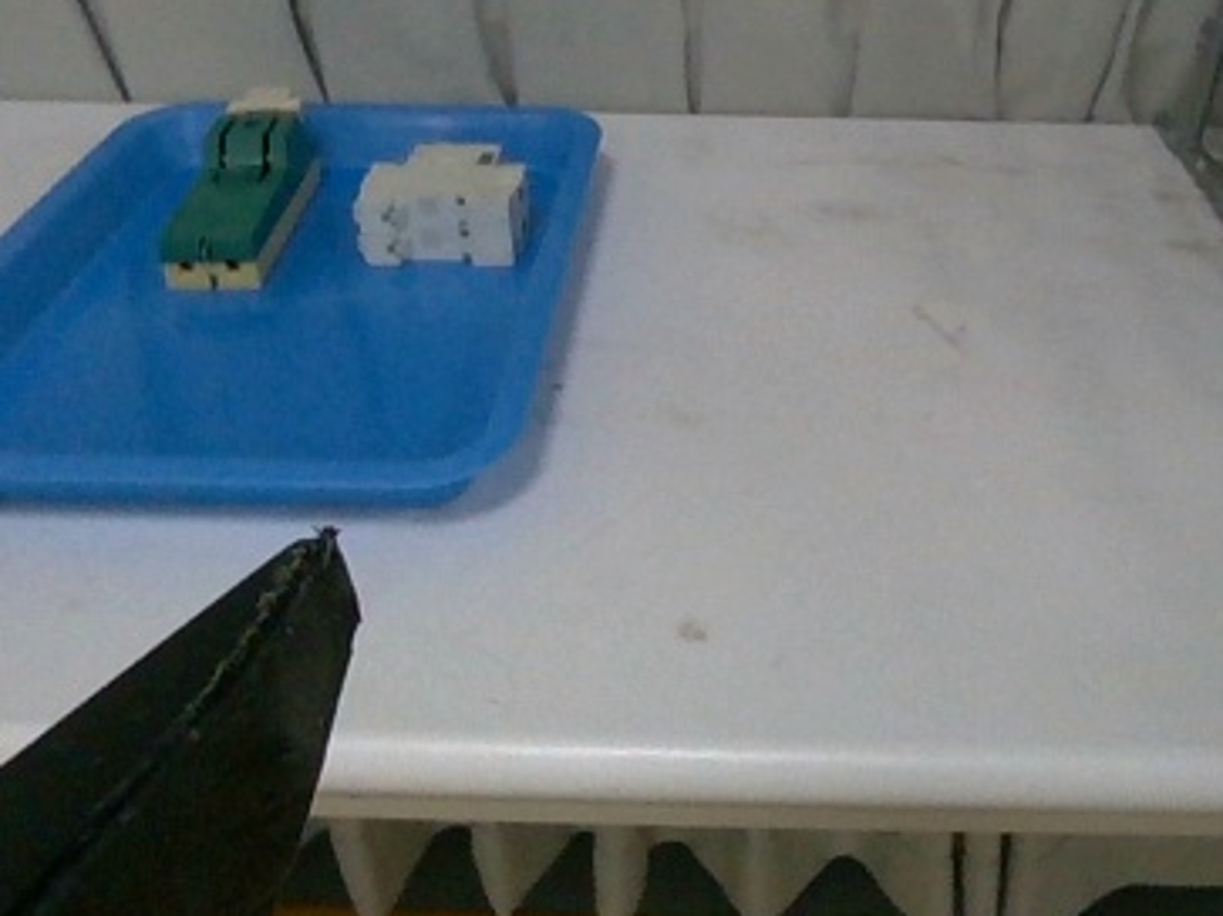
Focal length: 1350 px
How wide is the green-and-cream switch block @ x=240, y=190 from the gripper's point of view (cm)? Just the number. 5.2
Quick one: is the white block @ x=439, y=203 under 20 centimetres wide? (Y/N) Y.
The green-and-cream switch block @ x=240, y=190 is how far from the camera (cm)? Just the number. 64.6
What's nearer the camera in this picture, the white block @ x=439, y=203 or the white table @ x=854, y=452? white table
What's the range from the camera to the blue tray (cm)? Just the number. 54.6
